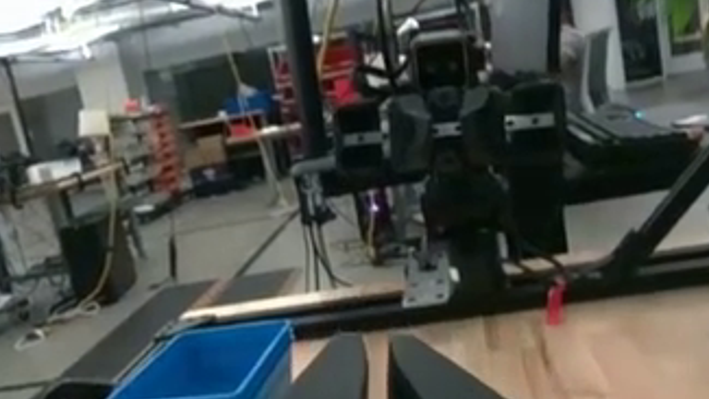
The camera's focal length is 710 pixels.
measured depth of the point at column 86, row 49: 5049 millimeters.
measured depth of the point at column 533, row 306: 740 millimeters.
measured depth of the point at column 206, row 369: 659 millimeters.
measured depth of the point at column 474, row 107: 698 millimeters.
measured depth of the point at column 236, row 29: 5185 millimeters.
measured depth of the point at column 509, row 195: 767 millimeters.
